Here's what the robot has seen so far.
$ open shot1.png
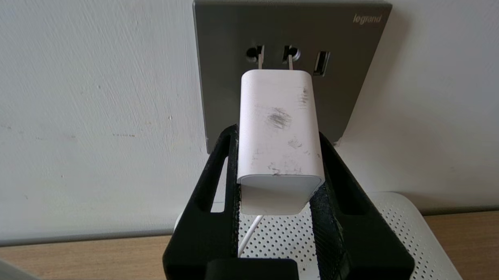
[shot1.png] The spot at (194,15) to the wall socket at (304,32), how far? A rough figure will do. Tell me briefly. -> 5 centimetres or so.
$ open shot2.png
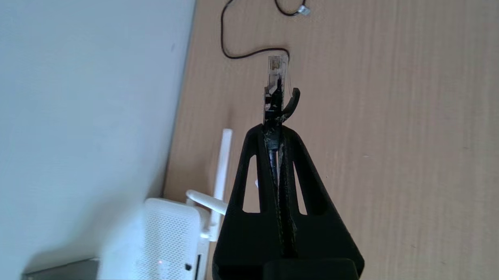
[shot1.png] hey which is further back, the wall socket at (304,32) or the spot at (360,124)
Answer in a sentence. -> The spot at (360,124) is the farther one.
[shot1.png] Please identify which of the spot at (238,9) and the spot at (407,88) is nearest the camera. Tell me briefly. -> Should be the spot at (238,9).
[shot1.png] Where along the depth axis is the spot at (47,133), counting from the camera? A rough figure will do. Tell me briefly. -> 16 centimetres, roughly.
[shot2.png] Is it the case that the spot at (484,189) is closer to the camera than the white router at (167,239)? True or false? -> True
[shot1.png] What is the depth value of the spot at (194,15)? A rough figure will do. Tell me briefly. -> Roughly 11 centimetres.
